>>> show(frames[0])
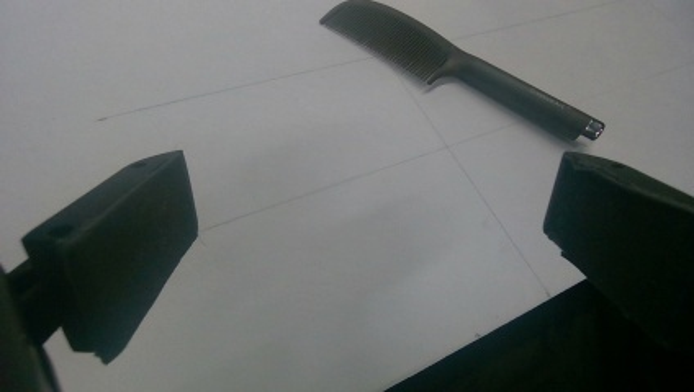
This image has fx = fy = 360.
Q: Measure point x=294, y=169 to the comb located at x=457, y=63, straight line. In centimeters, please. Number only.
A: 15
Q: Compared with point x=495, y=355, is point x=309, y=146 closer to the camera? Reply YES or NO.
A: NO
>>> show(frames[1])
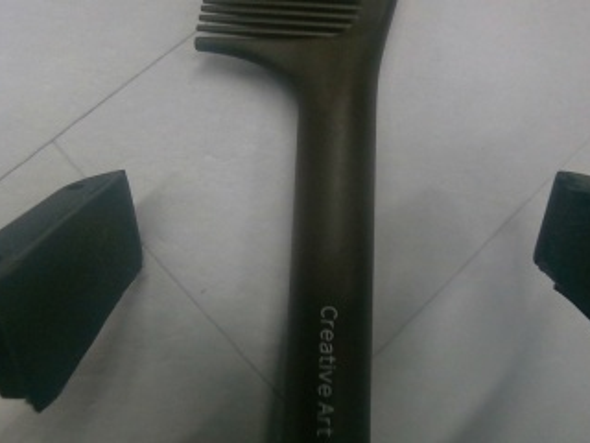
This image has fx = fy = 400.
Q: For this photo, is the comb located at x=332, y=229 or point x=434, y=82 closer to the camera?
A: comb located at x=332, y=229
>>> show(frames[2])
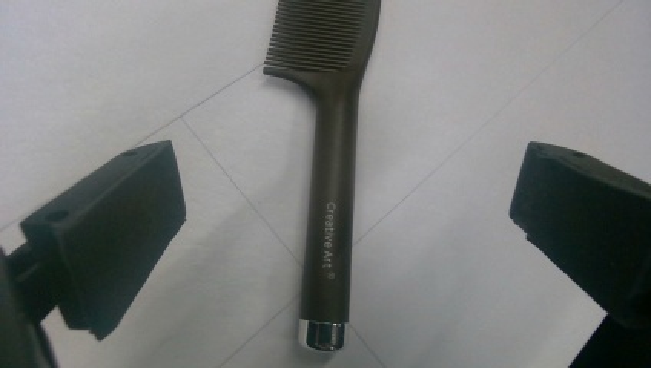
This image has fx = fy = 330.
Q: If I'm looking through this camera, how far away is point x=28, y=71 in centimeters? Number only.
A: 14
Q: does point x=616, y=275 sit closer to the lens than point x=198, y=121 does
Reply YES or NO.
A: YES
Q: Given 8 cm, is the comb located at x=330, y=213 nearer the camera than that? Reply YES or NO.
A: NO
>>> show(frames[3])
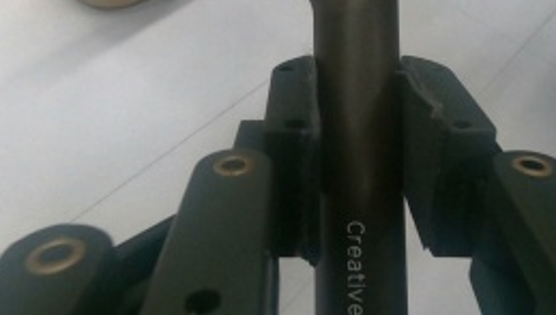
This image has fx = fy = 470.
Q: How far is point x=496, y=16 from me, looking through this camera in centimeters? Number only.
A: 30
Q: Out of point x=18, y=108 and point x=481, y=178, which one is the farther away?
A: point x=18, y=108
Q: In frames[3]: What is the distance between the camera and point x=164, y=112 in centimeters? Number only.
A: 25
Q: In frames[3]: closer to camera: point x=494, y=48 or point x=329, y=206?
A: point x=329, y=206
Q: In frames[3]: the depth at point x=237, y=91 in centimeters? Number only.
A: 26
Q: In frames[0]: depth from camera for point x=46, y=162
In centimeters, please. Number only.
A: 20
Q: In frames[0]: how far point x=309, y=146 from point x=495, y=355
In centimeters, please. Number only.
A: 15
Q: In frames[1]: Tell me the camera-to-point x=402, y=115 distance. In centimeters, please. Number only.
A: 11
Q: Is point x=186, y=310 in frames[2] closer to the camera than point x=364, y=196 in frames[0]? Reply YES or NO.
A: YES
